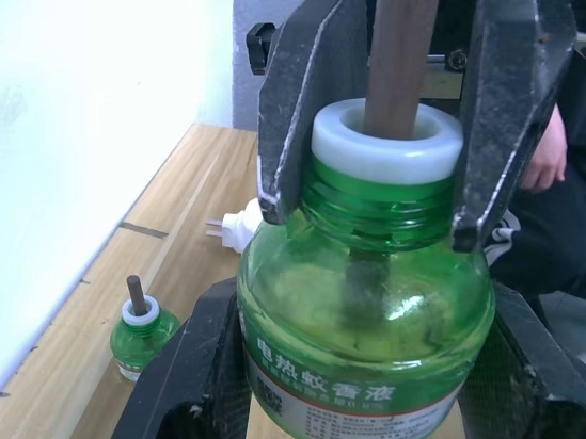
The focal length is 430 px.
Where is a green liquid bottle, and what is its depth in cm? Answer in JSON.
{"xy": [367, 319], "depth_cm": 6.0}
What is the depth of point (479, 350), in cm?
6.8
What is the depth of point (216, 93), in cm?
62.8
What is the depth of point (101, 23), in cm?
31.4
